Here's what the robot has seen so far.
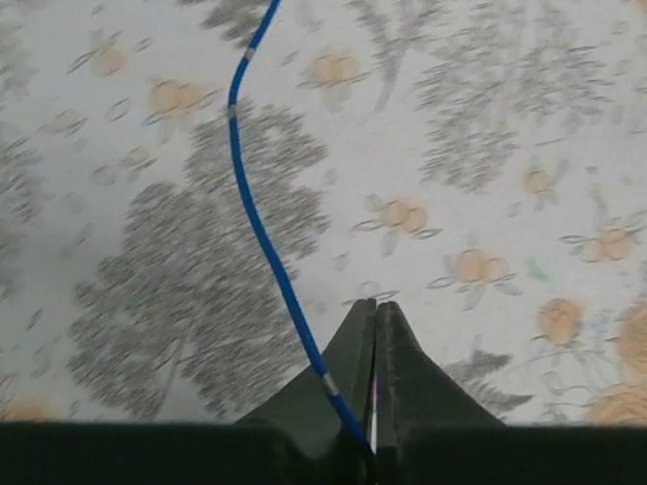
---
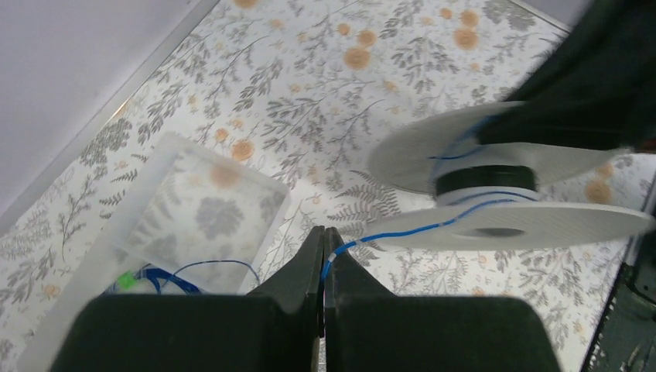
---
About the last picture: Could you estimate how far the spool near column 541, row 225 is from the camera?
It's roughly 0.225 metres from the lens.
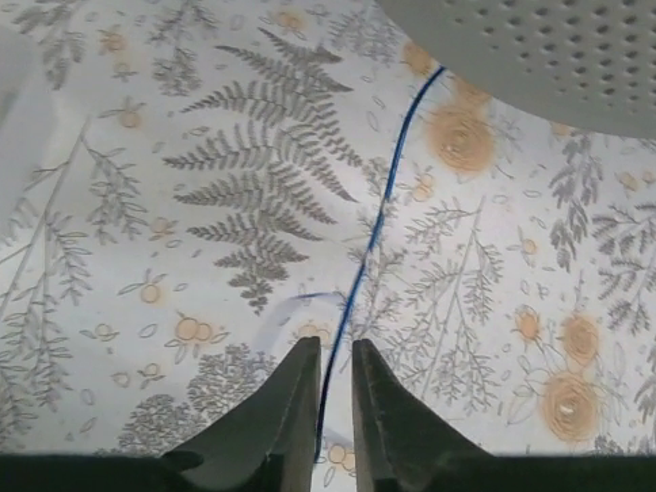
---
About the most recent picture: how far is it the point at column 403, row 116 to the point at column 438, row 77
Estimated: 0.039 metres.
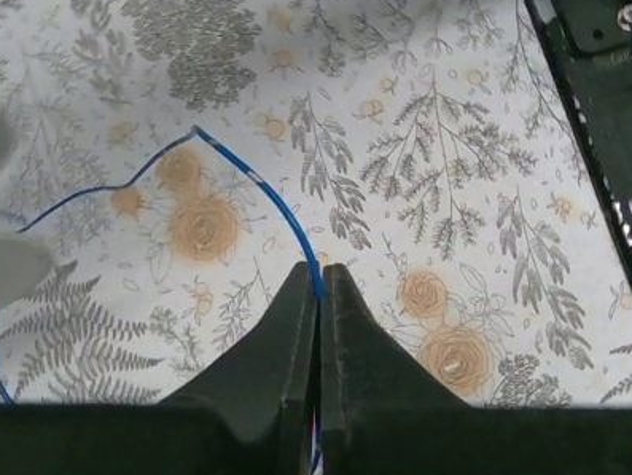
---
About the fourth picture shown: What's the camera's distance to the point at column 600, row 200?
0.404 metres, roughly.
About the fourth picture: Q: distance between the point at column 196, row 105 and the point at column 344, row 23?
About 0.112 metres apart.
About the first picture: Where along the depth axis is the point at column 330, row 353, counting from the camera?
Roughly 0.106 metres from the viewpoint.
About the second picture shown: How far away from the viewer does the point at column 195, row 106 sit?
Close to 0.475 metres.
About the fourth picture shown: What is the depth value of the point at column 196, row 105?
Approximately 0.448 metres.
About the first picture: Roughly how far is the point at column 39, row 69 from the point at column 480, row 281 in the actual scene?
Straight line: 0.184 metres.
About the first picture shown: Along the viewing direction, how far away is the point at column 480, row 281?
Somewhere near 0.237 metres.
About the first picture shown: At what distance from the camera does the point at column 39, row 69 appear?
0.230 metres, roughly.
